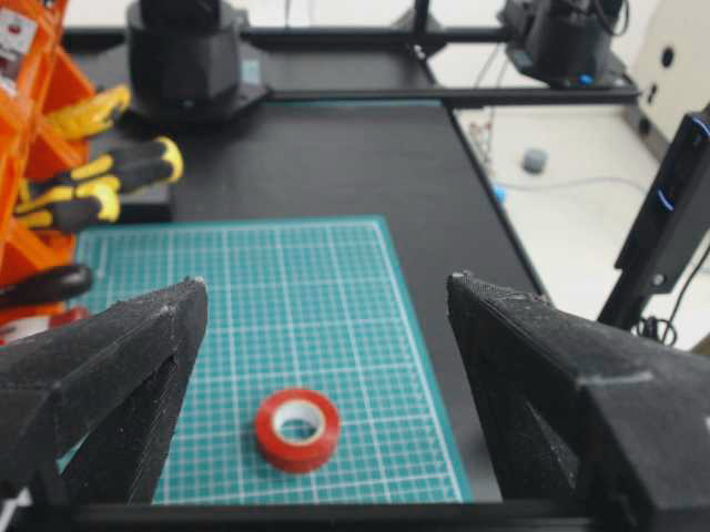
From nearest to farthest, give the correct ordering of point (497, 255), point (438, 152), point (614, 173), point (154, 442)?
point (154, 442) < point (497, 255) < point (438, 152) < point (614, 173)

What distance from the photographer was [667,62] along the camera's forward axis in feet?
7.266

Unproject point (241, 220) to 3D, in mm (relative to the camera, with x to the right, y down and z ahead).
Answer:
(-98, -41, 690)

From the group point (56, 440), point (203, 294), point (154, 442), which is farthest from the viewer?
point (203, 294)

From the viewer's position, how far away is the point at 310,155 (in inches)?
30.76

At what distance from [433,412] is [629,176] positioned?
1953 mm

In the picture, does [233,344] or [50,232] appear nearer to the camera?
[50,232]

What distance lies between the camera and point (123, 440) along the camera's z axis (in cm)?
13.0

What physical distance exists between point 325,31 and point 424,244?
17.06 inches

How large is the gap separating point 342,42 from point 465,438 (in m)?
0.645

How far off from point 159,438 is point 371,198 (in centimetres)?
61.1

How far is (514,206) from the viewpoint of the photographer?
2.076m

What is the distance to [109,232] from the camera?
26.02 inches

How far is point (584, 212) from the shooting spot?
82.39 inches

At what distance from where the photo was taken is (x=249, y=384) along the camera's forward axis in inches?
21.49

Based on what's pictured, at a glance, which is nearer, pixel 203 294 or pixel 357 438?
pixel 203 294

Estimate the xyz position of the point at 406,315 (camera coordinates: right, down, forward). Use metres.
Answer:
(0.057, 0.047, 0.615)

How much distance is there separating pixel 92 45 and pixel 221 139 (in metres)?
0.271

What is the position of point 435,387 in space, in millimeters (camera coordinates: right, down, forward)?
(74, 100, 560)

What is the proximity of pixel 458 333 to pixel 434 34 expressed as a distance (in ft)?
3.019

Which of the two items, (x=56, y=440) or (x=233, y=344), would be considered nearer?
(x=56, y=440)

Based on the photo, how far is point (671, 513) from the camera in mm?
84

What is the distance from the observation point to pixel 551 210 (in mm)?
2085
